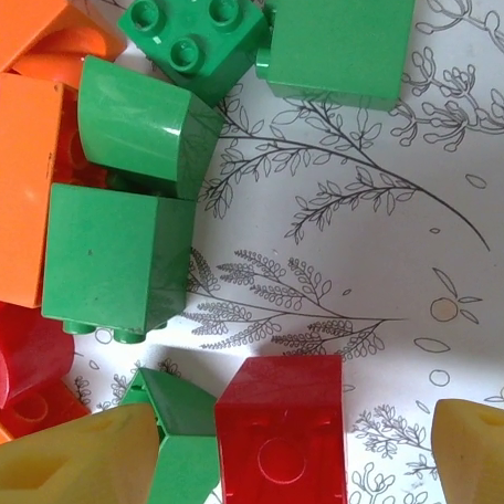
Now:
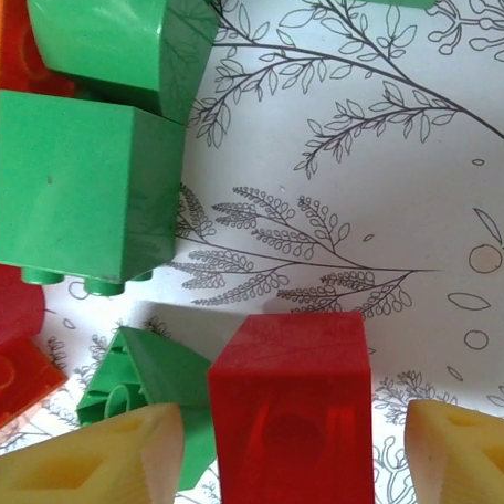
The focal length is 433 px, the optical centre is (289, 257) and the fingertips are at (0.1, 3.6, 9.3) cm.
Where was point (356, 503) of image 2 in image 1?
out of view
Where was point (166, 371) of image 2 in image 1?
[177, 406]
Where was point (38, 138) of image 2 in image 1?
[82, 220]
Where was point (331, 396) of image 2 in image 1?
[314, 427]
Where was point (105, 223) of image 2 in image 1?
[133, 286]
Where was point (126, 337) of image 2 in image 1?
[144, 377]
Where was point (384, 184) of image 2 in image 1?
[358, 248]
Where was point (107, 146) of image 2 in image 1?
[136, 226]
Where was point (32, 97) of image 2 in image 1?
[79, 189]
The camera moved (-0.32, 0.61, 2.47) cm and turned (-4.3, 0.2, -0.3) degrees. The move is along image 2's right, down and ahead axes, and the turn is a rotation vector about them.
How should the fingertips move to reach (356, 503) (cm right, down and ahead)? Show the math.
Match in image 1: out of view, so can't triangulate
Estimated depth ≈ 8.5 cm
Right of the camera = (x - centre x) · depth / focal length = (356 - 289) · 8.5 / 433 = 1.3 cm
Down from the camera = (y - centre y) · depth / focal length = (503 - 257) · 8.5 / 433 = 4.8 cm
Offset = (right, down, depth) - fingertips = (1.3, 4.8, 8.5) - (0.1, 3.6, 9.3) = (1.2, 1.2, -0.8) cm
Would closing now pinch that exact spot? yes
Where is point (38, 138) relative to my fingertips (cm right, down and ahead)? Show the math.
Match in image 1: (82, 220)
Lens distortion: small
Without the rotation = (82, 220) rotated by (4.3, -0.2, 0.3) degrees = (78, 186)
Parallax in y = 186 - 138 = 48 px
Pixels from centre = 186 - 257 = -71 px
Depth = (focal length · move down - pixels from centre · move ahead) / parallax = (433 · 0.61 - (-71) · 2.47) / 48 = (264.13 - (-175.37)) / 48 = 439.5 / 48 = 9.2 cm
Right of the camera = (x - centre x) · depth / focal length = (38 - 289) · 9.2 / 433 = -5.3 cm
Down from the camera = (y - centre y) · depth / focal length = (138 - 257) · 9.2 / 433 = -2.5 cm
Offset = (right, down, depth) - fingertips = (-5.3, -2.5, 9.2) - (0.1, 3.6, 9.3) = (-5.4, -6.1, -0.1) cm
Would closing now pinch that exact spot? no
